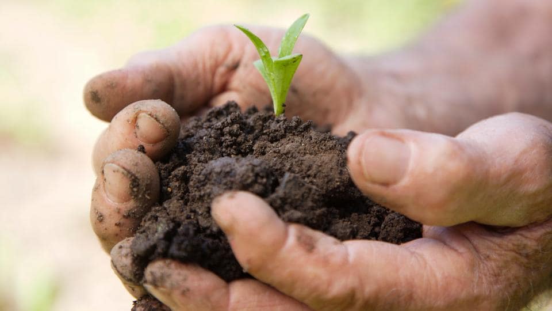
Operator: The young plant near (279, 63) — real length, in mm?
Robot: 33 mm.
